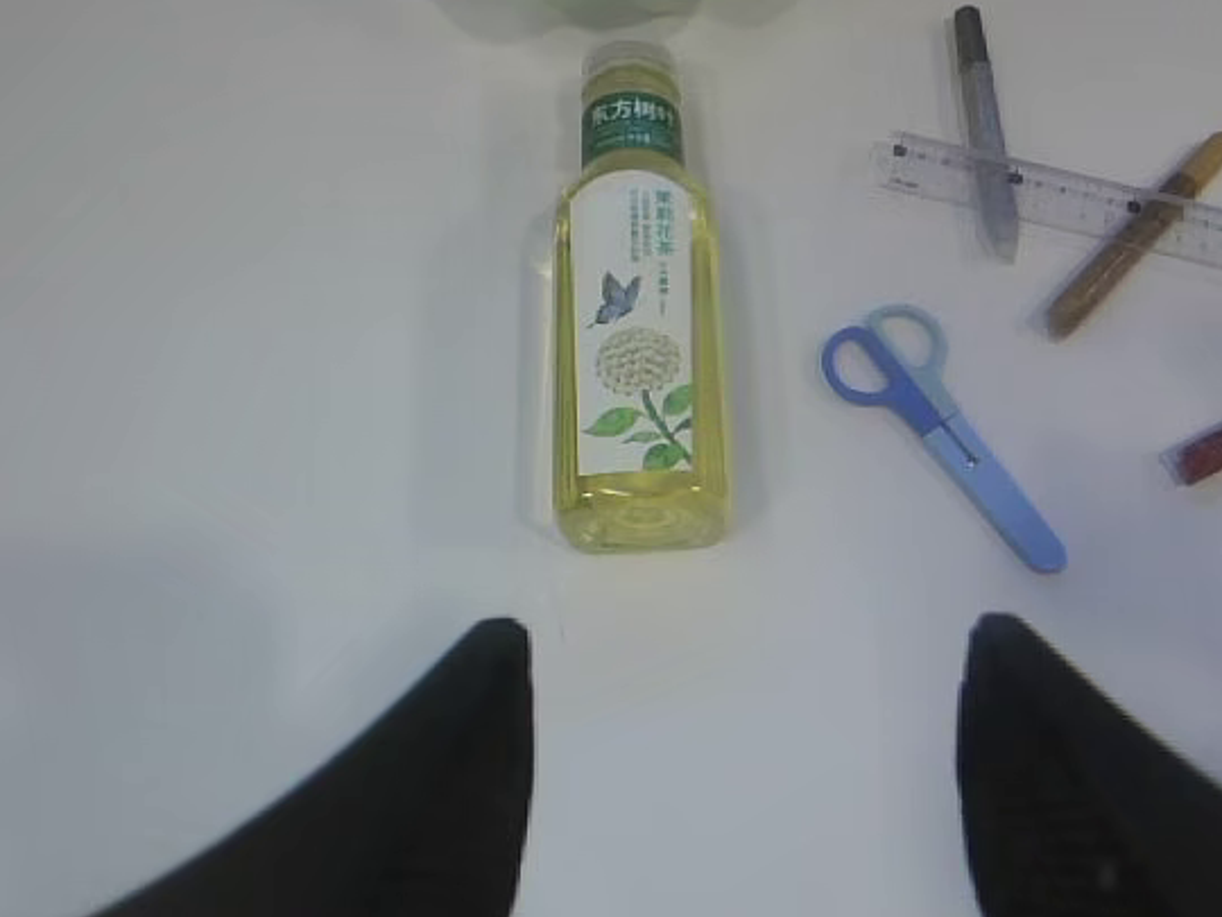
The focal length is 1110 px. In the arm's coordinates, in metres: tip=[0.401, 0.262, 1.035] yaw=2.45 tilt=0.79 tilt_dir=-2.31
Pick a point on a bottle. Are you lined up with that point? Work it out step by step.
Bottle: pixel (643, 324)
Spot straight below the gripper: (688, 829)
Offset right in the picture: about -0.021 m
Offset up in the picture: about 0.158 m
Picture right, in the arm's axes = (cos(yaw), sin(yaw)) = (cos(2.45), sin(2.45)) = (-0.770, 0.638)
Picture up, in the arm's axes = (-sin(yaw), cos(yaw)) = (-0.638, -0.770)
Move = offset right * picture right + offset up * picture up = -0.021 * (-0.770, 0.638) + 0.158 * (-0.638, -0.770) = (-0.085, -0.135) m
Goal = tip + move = (0.401, 0.262) + (-0.085, -0.135) = (0.316, 0.127) m
Length of the move = sqrt((-0.085)^2 + (-0.135)^2) = 0.160 m
Lined up (within 0.02 m)? 0.160 >= 0.02, so no
